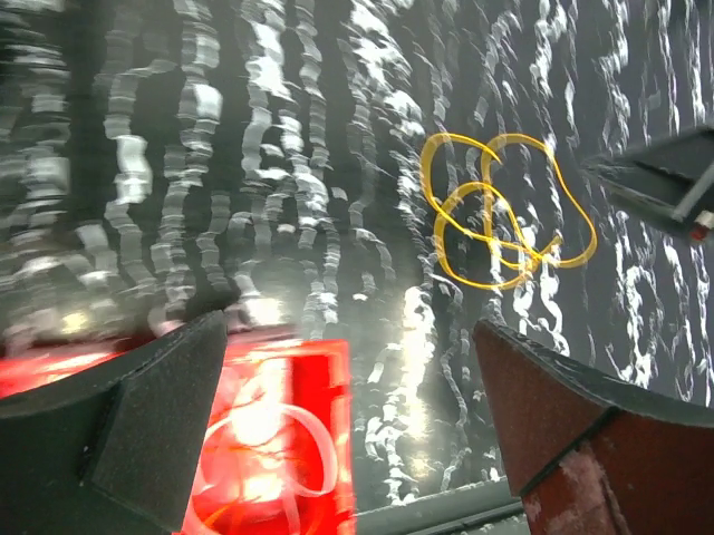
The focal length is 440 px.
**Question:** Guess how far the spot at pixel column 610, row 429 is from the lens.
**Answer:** 7.1 centimetres.

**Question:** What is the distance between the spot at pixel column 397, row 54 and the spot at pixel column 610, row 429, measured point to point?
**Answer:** 42.2 centimetres.

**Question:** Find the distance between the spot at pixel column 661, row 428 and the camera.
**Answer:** 6.0 centimetres.

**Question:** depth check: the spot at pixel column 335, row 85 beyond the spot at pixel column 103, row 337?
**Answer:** Yes.

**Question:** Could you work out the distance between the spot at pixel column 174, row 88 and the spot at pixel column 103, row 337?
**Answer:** 19.9 centimetres.

